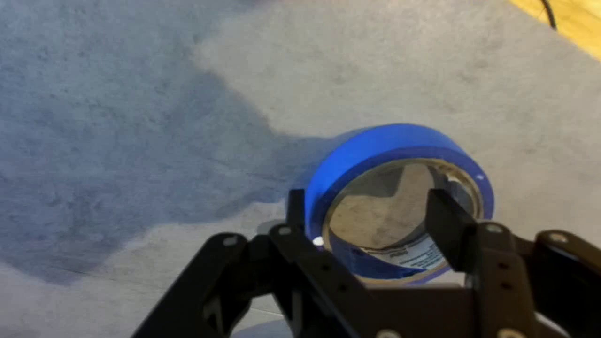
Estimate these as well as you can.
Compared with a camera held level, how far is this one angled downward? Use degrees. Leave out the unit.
60

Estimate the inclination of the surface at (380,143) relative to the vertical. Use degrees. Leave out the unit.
5

